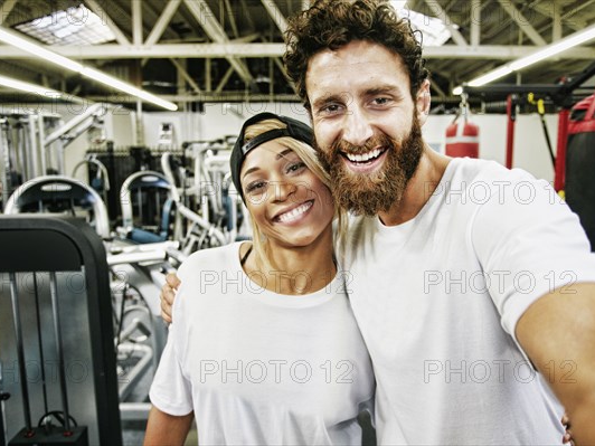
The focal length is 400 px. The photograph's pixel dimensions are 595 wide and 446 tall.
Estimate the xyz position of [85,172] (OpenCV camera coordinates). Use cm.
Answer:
(-442, -105, 856)

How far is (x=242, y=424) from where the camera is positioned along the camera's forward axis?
1125mm

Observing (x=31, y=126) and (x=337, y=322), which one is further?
(x=31, y=126)

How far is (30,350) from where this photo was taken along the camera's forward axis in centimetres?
121

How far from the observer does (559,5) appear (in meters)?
2.64

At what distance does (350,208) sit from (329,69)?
351 millimetres

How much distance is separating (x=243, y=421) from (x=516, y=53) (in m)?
7.04

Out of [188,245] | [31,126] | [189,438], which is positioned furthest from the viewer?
[188,245]

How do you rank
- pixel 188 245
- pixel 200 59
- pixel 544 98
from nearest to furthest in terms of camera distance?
pixel 544 98 → pixel 188 245 → pixel 200 59

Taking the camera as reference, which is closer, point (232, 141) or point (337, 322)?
point (337, 322)

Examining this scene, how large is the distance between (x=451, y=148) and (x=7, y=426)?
416cm

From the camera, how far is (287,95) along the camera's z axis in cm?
842

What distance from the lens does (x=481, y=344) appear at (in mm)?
892

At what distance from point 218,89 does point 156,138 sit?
207 centimetres

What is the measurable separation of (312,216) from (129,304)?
4515 millimetres

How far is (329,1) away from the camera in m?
1.06

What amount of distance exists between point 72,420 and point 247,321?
61 cm

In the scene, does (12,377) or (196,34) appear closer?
(12,377)

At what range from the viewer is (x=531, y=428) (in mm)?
947

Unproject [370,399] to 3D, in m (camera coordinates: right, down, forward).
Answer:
(0.21, 0.51, 1.15)

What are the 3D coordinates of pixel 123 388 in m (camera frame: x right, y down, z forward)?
(-1.28, 1.22, 3.01)

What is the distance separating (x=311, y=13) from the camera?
1.05 metres

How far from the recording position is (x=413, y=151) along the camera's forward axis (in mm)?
1048
